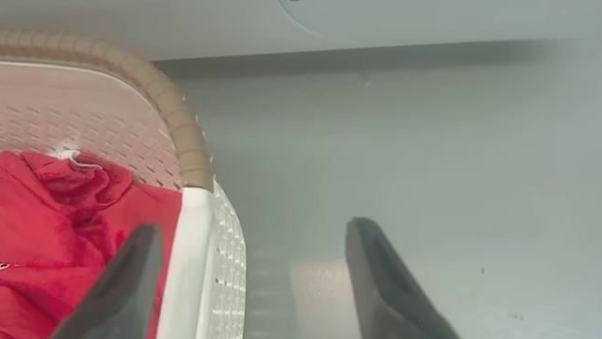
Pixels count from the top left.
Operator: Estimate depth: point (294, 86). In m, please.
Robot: About 0.276 meters from the camera.
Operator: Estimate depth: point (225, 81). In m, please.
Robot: About 0.286 meters from the camera.
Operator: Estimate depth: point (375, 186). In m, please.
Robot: About 0.254 meters from the camera.
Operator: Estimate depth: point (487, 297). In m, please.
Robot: About 0.232 meters from the camera.
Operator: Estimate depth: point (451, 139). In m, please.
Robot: About 0.253 meters from the camera.
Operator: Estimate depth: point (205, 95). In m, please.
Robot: About 0.287 meters from the camera.
